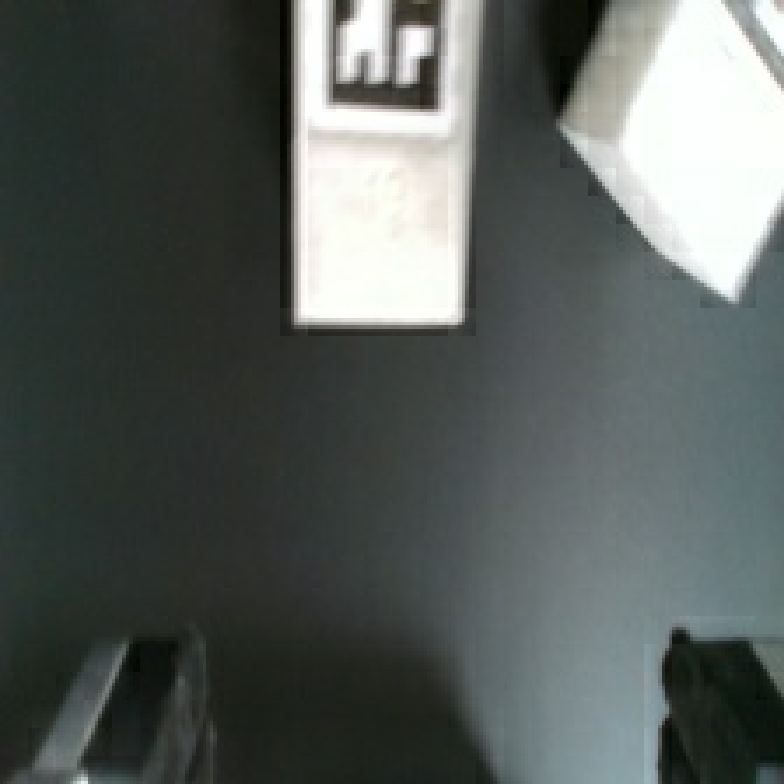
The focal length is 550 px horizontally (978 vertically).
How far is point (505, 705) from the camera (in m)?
0.152
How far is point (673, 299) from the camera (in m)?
0.135
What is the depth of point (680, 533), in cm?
14.6
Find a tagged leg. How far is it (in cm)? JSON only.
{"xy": [379, 176], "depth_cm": 9.6}
